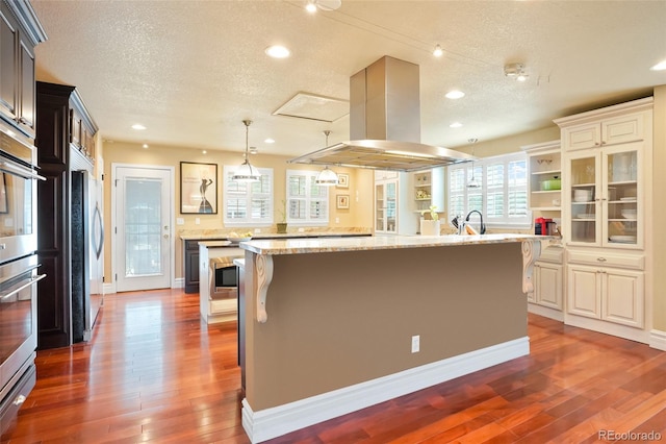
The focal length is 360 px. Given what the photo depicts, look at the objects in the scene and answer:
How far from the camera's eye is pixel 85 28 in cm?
238

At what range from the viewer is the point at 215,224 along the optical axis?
678 cm

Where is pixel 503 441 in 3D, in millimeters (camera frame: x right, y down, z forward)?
(964, 1241, 2064)

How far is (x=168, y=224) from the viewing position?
21.0 feet

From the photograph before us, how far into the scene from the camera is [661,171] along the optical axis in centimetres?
349

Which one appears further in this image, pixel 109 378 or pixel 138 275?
pixel 138 275

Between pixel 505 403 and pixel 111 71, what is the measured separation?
3974mm

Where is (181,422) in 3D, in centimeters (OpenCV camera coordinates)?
(-93, 123, 224)

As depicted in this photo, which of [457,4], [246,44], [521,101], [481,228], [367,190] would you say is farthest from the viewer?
[367,190]

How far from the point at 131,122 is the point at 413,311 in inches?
169

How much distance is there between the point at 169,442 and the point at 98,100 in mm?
3472

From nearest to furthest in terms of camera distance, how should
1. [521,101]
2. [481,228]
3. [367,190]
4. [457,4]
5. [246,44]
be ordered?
[457,4] < [246,44] < [521,101] < [481,228] < [367,190]

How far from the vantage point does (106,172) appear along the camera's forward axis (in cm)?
598

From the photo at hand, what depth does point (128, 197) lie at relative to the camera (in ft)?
20.3

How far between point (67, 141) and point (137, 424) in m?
2.72

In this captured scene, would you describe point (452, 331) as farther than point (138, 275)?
No

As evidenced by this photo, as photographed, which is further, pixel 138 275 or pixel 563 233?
pixel 138 275

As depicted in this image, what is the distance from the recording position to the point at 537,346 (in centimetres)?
356

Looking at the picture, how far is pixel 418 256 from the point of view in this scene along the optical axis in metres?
2.73

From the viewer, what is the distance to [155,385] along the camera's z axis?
8.98ft

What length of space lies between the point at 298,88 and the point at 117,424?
9.69 feet

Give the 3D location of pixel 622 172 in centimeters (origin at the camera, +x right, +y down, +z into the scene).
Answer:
(305, -52, 384)

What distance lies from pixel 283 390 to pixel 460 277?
1637 mm
